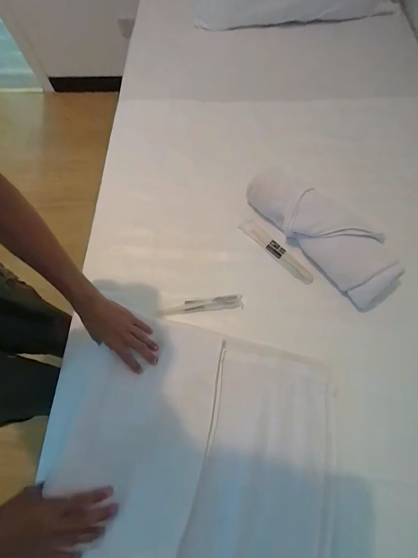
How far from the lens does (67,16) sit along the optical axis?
119.8 centimetres

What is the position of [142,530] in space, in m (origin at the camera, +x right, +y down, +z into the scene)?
(-0.098, 0.370, 0.390)

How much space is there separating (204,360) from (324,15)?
3.582ft

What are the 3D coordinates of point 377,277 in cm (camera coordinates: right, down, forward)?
(30.6, -0.3, 48.1)

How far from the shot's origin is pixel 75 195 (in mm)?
1274

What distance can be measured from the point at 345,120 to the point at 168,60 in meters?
0.96

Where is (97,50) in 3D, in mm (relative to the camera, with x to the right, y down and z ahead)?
(-538, -1099, 1270)

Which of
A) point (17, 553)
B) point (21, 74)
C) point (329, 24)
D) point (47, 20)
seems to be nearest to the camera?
point (17, 553)

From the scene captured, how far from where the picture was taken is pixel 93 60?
1313 millimetres

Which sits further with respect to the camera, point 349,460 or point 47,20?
point 47,20

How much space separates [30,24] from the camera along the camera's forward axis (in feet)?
4.01

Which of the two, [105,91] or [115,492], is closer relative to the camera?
[115,492]

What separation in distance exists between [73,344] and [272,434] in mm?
394

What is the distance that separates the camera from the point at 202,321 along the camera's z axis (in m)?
0.52

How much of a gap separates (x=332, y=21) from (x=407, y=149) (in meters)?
0.54

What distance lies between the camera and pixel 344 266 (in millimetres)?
509

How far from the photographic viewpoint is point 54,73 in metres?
1.39

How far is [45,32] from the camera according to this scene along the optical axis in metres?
1.24

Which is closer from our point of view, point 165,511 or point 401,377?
point 165,511

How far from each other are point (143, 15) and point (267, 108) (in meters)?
0.86

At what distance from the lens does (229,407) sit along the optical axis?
0.47 m

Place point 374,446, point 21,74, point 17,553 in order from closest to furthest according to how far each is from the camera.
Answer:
point 17,553
point 374,446
point 21,74

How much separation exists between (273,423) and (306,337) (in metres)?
0.17
